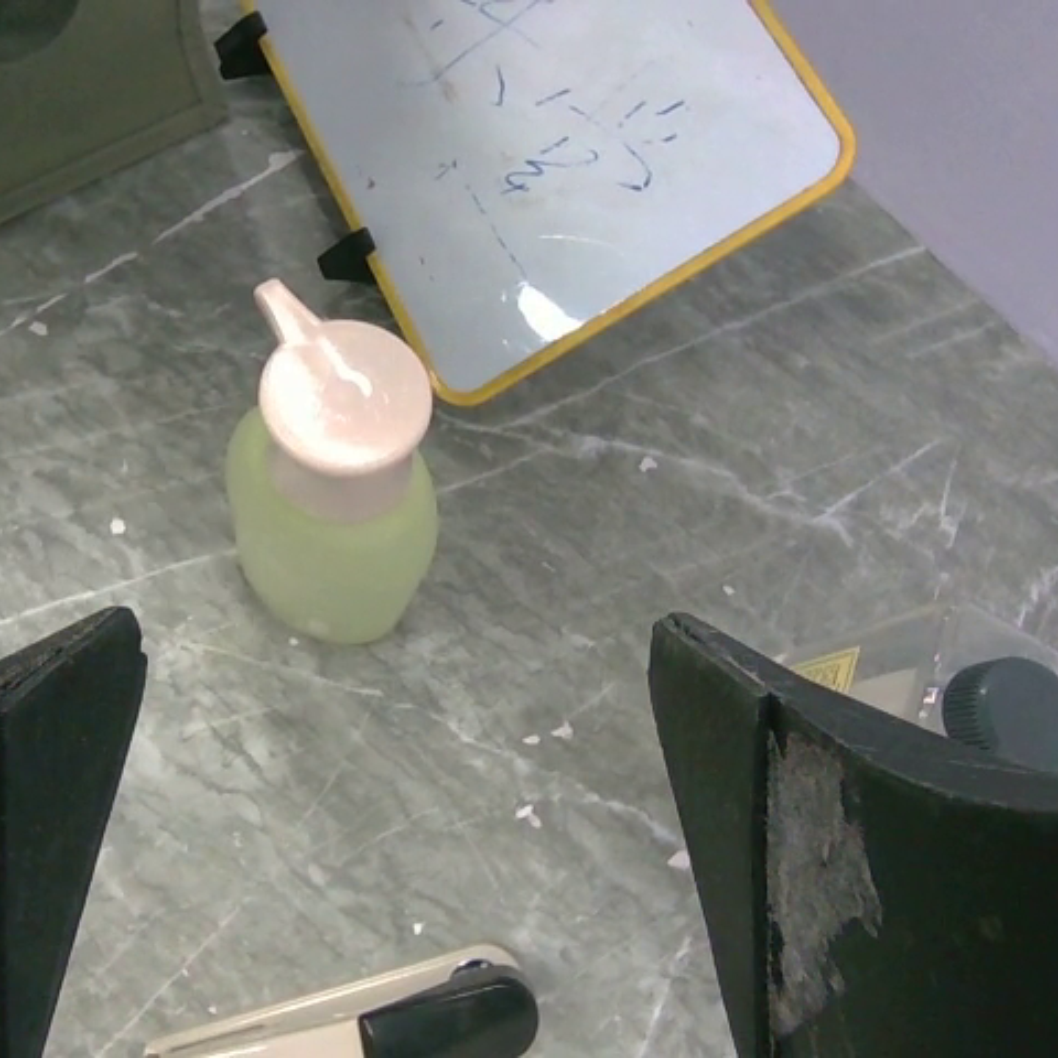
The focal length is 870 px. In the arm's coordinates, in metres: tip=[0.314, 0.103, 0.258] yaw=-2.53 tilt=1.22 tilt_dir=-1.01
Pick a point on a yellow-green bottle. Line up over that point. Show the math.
Yellow-green bottle: at (331, 494)
Where the gripper would land: (337, 746)
Error right in the image: about -0.011 m
Error up in the image: about 0.057 m
Image right, in the arm's axes = (cos(yaw), sin(yaw)) = (cos(-2.53), sin(-2.53)) = (-0.819, -0.574)
Image up, in the arm's axes = (-sin(yaw), cos(yaw)) = (0.574, -0.819)
Move = error right * image right + error up * image up = -0.011 * (-0.819, -0.574) + 0.057 * (0.574, -0.819) = (0.042, -0.040) m
Goal = tip + move = (0.314, 0.103) + (0.042, -0.040) = (0.356, 0.063) m
Distance to move = sqrt(0.042^2 + (-0.040)^2) = 0.058 m
Lined up to begin with (within 0.02 m)? 0.058 >= 0.02, so no
